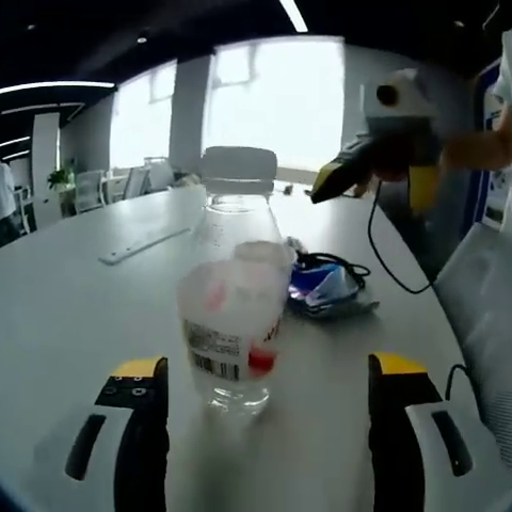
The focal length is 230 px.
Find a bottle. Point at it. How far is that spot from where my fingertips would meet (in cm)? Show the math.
Where the fingertips would meet: pixel (256, 349), depth ≈ 12.4 cm
Bottle: pixel (234, 288), depth ≈ 9.2 cm
Forward = object depth - fingertip depth = 9.2 - 12.4 = -3.2 cm
Right of the fingertips ≈ -0.9 cm
Down from the fingertips ≈ -4.0 cm
Straight-line distance = √(forward² + right² + down²) = √((-3.2)² + (-0.9)² + (-4.0)²) = 5.2 cm
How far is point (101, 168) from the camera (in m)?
3.311
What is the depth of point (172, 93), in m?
2.348
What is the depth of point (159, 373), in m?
0.087
